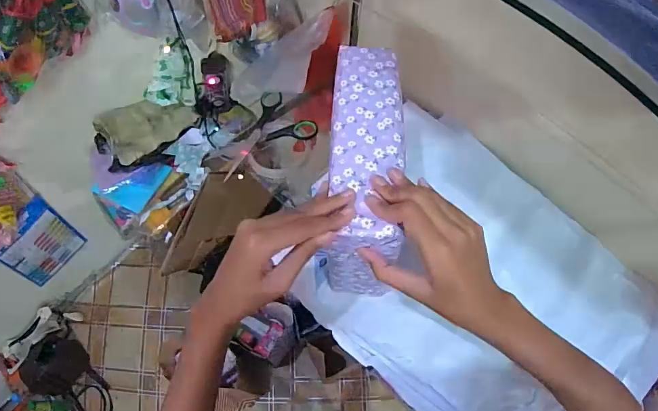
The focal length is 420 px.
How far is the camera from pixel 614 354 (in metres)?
0.429

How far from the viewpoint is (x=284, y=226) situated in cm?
32.3

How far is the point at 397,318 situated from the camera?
0.471 metres

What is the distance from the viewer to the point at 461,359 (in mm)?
441

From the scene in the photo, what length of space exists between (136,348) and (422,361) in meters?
1.295

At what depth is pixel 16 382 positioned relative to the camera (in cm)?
118.0

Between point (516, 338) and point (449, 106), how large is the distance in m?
0.364

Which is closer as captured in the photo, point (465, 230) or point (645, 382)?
point (465, 230)

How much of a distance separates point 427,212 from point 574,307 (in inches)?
12.39

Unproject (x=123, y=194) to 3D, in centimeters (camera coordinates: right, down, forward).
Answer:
(-54.6, -3.6, 101.2)

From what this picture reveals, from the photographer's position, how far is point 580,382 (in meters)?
0.325

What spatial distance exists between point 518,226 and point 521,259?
0.150ft

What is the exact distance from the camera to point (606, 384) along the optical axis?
329mm

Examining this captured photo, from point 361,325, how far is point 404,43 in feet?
1.303

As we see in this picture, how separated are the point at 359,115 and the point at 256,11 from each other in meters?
0.306

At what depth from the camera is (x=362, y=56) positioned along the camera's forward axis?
41.9 centimetres

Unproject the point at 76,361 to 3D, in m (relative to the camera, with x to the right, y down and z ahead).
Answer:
(-0.982, 0.575, 1.304)

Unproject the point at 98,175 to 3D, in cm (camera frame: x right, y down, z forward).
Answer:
(-64.6, -9.5, 103.9)

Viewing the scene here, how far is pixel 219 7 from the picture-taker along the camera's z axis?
2.043ft
